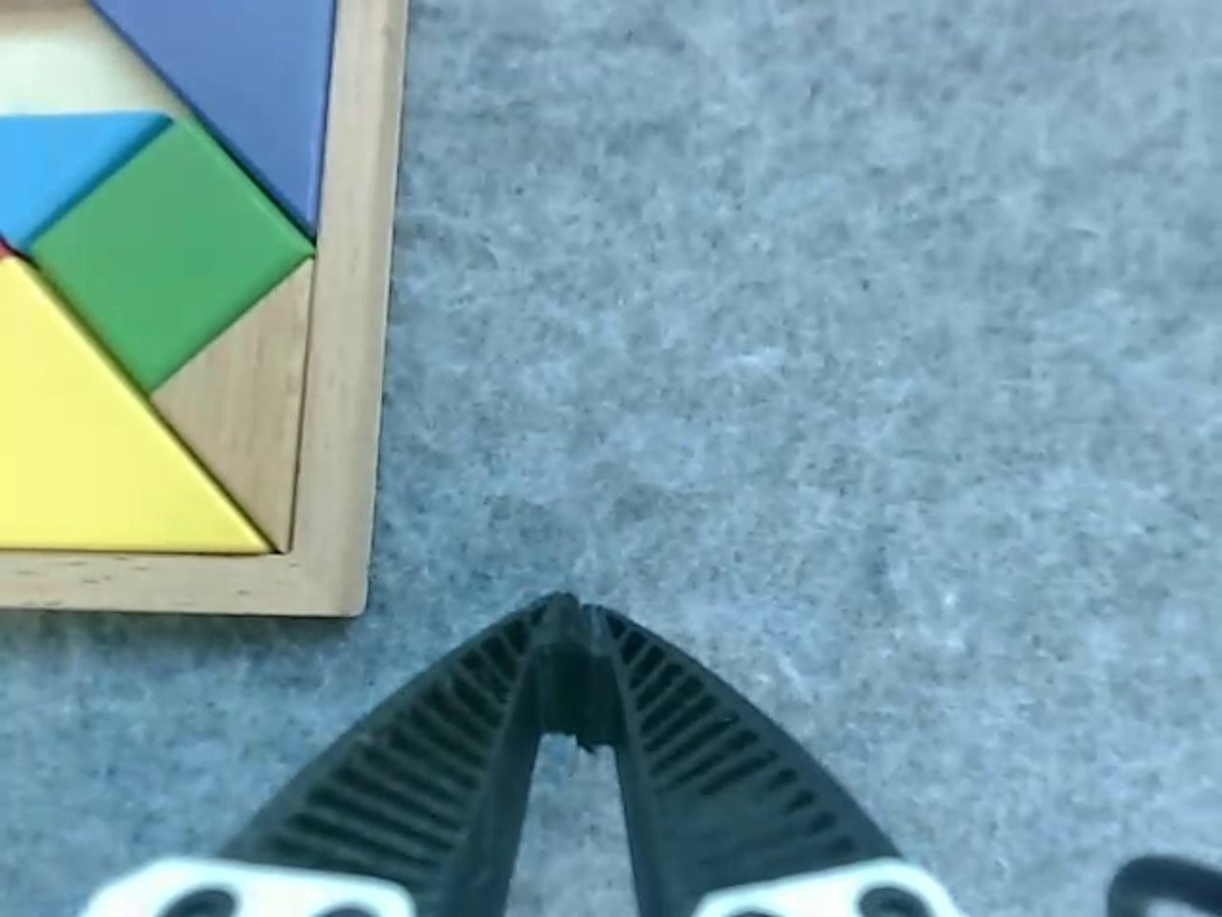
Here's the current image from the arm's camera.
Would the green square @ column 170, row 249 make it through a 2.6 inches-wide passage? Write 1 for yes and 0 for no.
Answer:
1
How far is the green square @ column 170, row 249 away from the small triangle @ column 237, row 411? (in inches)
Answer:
1.2 inches.
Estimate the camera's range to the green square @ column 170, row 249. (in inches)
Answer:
5.6 inches.
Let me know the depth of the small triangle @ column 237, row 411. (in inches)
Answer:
5.4 inches.
